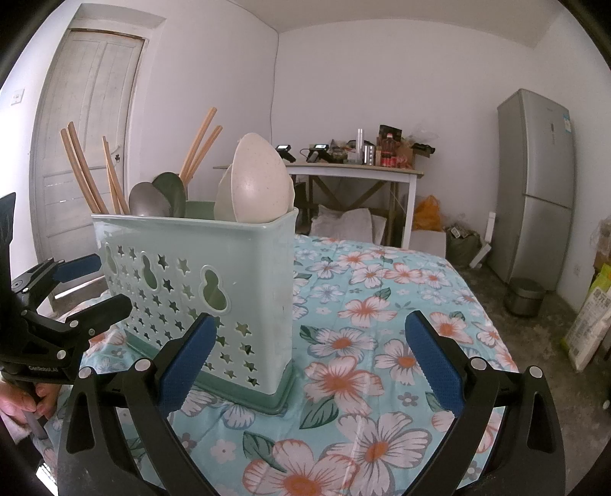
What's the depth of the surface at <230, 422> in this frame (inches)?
Looks like 5.0 in.
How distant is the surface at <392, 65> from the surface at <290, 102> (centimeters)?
approx 118.5 cm
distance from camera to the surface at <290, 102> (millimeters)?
About 2228 mm from the camera.
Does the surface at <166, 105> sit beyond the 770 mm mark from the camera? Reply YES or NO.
YES
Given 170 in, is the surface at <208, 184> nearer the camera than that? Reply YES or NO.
YES
